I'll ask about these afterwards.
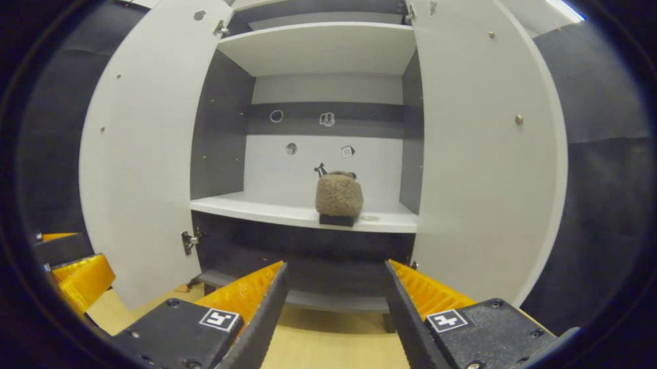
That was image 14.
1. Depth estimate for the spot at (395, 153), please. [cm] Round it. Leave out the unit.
57
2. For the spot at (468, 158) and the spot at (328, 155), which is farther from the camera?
spot at (328, 155)
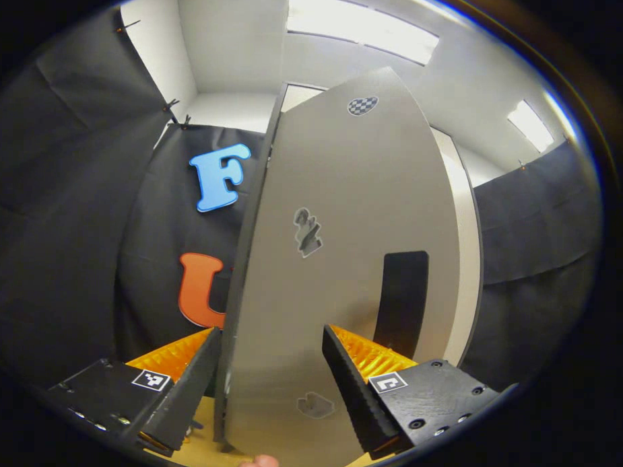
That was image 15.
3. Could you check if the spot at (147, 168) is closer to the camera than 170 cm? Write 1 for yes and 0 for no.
1
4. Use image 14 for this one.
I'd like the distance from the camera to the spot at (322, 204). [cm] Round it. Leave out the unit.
30
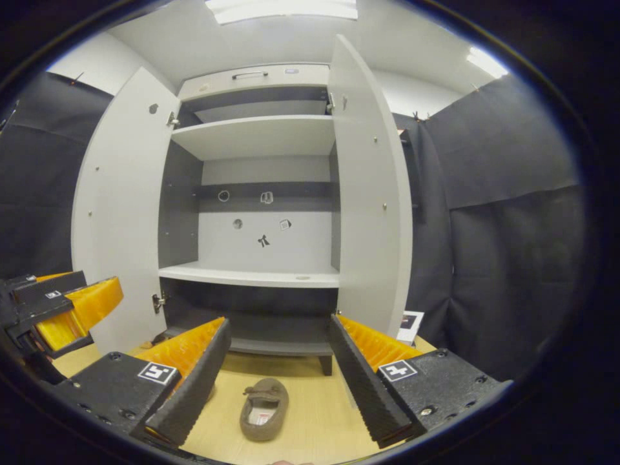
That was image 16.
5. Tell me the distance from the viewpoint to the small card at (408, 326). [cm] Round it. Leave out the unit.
56
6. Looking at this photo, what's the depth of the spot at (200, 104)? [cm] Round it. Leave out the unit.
51
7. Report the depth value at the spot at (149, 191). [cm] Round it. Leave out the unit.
39
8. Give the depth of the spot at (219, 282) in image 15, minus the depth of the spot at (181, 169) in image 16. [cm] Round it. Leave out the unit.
21
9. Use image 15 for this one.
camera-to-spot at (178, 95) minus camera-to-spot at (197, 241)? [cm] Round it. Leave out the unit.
46
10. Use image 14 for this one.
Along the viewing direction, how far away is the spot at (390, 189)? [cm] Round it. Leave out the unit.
58
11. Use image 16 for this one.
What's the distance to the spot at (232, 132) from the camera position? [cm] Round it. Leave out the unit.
51
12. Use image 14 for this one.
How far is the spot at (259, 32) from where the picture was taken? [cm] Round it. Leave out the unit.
35
